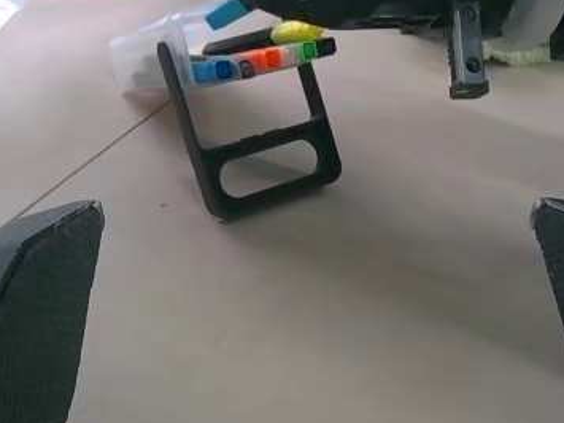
How far does the camera sit from the surface at <350, 310>? About 26.8 cm.
what is distance between the surface at <388, 194> and the surface at <437, 302> It's about 7.5 cm.
How far into the scene is the surface at <437, 302>, counting from the camera? 27.5 cm or so.
Less than 10 cm between the lens and the surface at <21, 325>? Return a boolean. true
Next: the surface at <80, 253> or the surface at <243, 209>, which is closer to the camera? The surface at <80, 253> is nearer.
Let me know the depth of the surface at <347, 411>. It's roughly 23.0 cm from the lens.
How far is the surface at <243, 209> located from the surface at <21, 325>? Somewhere around 23.3 cm.
